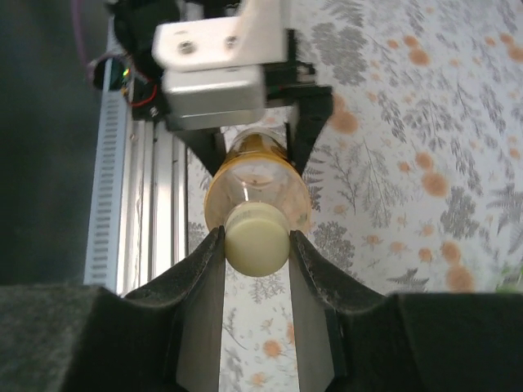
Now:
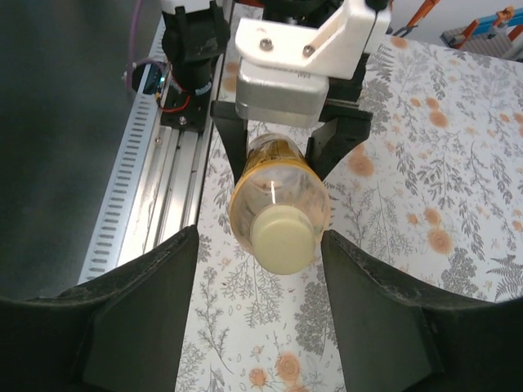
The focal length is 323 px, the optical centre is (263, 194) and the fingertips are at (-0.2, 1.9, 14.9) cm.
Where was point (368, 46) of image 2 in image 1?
[292, 19]
